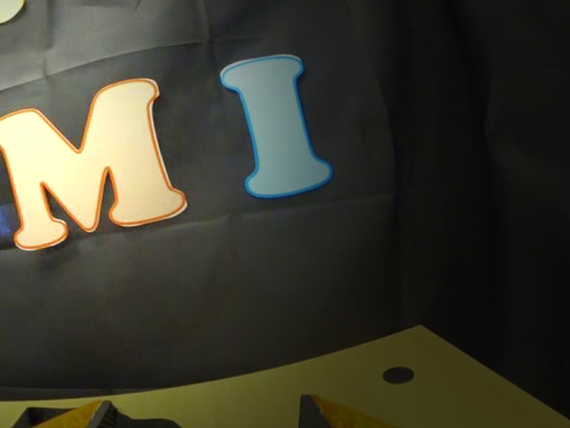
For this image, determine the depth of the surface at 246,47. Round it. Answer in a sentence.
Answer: The distance between the lens and the surface at 246,47 is 28 inches.
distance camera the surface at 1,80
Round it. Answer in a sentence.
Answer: The surface at 1,80 is at a depth of 25 inches.
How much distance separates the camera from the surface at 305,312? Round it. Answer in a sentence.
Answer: Looking through the camera, the surface at 305,312 is about 29 inches away.
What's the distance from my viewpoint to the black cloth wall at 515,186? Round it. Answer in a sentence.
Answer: The black cloth wall at 515,186 sits 31 inches from the camera.
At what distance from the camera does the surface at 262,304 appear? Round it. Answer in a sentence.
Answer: The z-distance from the camera to the surface at 262,304 is 29 inches.
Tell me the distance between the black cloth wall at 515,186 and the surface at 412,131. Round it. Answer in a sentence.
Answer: Taking depth into account, the black cloth wall at 515,186 and the surface at 412,131 are 11 inches apart.
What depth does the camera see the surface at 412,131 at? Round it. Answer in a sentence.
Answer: The camera is separated from the surface at 412,131 by 30 inches.
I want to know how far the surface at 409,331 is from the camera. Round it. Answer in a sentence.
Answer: The camera is separated from the surface at 409,331 by 30 inches.
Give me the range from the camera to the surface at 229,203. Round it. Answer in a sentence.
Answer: The surface at 229,203 lies at roughly 28 inches from the camera.
